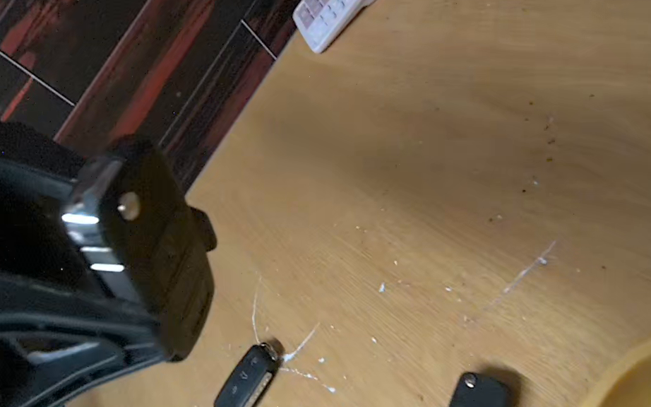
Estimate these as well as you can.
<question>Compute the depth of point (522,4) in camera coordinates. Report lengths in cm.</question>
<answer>roughly 42.4 cm</answer>
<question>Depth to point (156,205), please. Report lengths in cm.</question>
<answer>roughly 12.0 cm</answer>
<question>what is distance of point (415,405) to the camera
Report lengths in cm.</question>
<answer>roughly 30.2 cm</answer>
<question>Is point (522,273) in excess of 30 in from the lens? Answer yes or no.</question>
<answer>no</answer>
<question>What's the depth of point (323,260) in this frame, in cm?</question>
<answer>roughly 41.6 cm</answer>
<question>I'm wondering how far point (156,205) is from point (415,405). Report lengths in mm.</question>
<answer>roughly 241 mm</answer>
